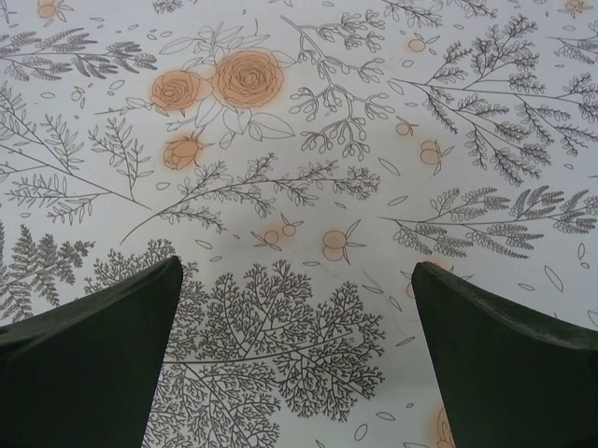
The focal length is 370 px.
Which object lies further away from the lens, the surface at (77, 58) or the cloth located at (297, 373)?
surface at (77, 58)
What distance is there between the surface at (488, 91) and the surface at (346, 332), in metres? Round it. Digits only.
0.15
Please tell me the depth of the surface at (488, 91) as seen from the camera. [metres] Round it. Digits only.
0.20
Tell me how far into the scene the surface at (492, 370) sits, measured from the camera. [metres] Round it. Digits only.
0.09
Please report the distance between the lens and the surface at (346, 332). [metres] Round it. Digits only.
0.16
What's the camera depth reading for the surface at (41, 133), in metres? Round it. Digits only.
0.20
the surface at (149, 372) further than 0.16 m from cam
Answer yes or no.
No
